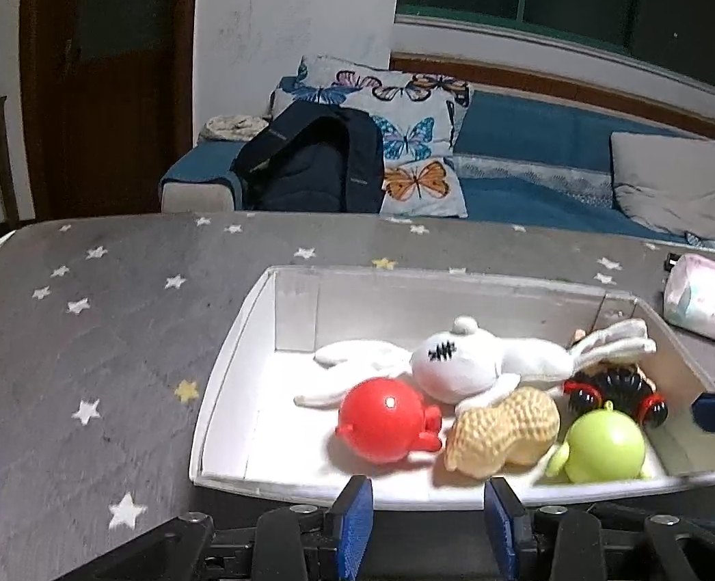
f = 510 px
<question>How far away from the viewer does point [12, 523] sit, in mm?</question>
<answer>It's 225 mm away.</answer>
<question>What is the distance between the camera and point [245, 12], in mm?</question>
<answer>Roughly 1744 mm from the viewpoint.</answer>
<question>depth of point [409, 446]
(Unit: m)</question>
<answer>Roughly 0.262 m.</answer>
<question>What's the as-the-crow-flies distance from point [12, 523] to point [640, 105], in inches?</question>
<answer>About 103.8 in, straight-line.</answer>
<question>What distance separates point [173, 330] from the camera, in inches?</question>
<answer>Depth: 15.7 in.</answer>
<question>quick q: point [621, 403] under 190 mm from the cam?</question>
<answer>no</answer>
